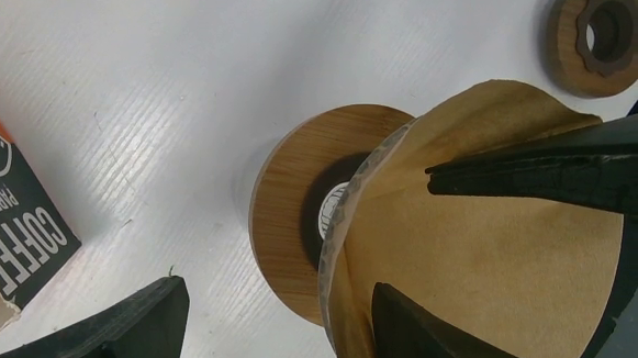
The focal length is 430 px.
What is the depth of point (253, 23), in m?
0.296
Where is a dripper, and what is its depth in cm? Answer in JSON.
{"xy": [286, 210], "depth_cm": 17.8}
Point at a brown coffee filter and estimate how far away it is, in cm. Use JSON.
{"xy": [473, 247], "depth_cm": 15.2}
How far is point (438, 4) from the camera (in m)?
0.327
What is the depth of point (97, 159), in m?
0.287
